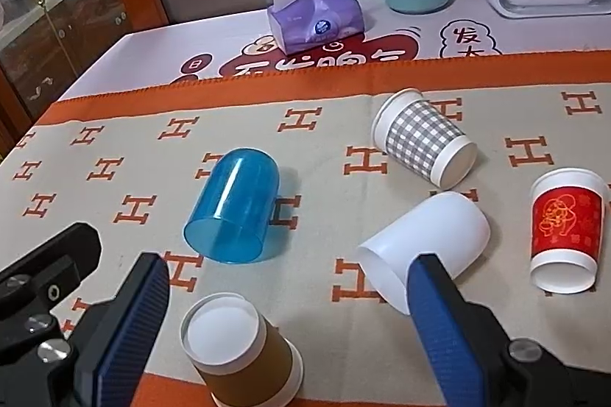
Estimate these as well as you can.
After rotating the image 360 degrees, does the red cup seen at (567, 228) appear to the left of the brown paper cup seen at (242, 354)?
no
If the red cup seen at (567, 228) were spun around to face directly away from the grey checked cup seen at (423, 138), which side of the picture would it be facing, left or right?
right
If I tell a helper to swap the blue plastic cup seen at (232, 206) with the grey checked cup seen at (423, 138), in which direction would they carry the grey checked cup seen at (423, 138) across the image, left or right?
left
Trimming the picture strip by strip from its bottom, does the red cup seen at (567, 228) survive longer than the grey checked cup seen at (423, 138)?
no
